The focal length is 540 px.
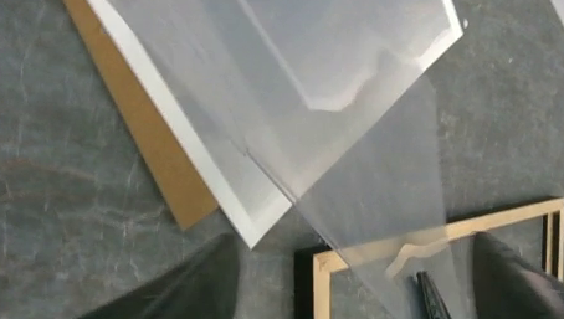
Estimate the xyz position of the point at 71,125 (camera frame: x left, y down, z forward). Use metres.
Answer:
(0.103, -0.016, 0.284)

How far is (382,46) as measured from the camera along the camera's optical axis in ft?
1.39

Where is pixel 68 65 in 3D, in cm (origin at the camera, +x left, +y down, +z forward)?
(10.3, -4.6, 28.2)

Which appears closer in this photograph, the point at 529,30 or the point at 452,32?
the point at 452,32

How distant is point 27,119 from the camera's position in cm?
27.2

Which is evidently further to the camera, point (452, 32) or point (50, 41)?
point (452, 32)

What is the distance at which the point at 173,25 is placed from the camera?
311 millimetres

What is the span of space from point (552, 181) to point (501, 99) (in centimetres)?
17.4

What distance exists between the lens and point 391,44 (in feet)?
1.41

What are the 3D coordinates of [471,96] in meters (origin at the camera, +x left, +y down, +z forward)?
(-0.191, -0.064, 0.520)

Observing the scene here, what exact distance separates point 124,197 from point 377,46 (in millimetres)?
225

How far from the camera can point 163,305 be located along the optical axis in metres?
0.10

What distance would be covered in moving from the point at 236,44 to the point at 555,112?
1.626ft

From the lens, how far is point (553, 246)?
641mm

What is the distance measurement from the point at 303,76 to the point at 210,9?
0.08 m

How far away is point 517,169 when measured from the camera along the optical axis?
59.1cm

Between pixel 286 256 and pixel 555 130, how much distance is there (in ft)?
1.52

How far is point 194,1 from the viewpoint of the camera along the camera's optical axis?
12.54 inches

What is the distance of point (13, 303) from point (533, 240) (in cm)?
56.6

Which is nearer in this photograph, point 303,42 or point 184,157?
point 184,157

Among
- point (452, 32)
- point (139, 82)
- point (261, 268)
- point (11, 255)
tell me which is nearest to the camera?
point (11, 255)

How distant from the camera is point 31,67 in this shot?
0.27 metres

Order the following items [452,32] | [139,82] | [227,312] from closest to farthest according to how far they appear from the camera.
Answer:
[227,312] < [139,82] < [452,32]
